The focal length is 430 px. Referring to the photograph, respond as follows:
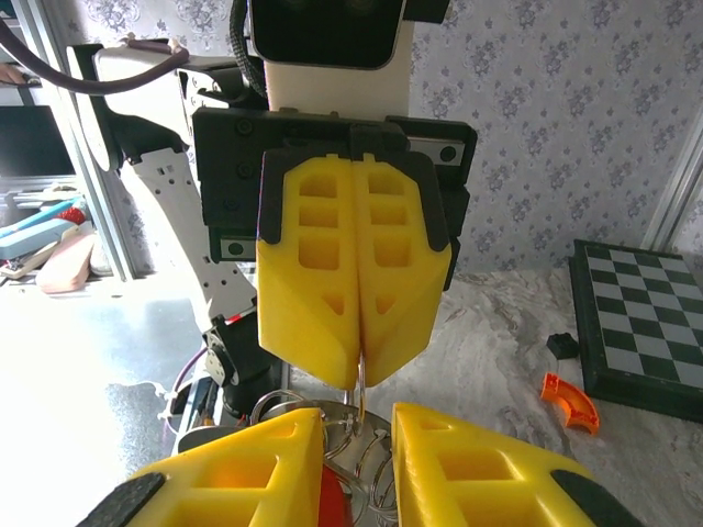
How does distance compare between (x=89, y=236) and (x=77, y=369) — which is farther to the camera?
(x=89, y=236)

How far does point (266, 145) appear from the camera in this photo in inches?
5.72

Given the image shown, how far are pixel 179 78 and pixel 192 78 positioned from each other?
0.026 meters

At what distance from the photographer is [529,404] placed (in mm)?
541

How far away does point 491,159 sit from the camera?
2.417 ft

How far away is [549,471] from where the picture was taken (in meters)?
0.063

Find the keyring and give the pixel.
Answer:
(361, 404)

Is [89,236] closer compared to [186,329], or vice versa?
[186,329]

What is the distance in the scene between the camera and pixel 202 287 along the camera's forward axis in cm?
44.1

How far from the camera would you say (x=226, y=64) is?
0.940ft

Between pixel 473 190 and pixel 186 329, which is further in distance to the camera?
pixel 473 190

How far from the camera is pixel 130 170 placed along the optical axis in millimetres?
430

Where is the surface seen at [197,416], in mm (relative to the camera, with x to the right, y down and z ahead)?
(-188, 184, 515)

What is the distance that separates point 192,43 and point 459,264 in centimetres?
59.4

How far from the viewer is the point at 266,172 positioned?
12.1 centimetres

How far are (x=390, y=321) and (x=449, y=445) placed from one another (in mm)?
32

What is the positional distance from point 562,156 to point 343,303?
2.529ft

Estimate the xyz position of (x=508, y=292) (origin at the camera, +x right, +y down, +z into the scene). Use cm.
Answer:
(26.8, 5.0, 74.1)
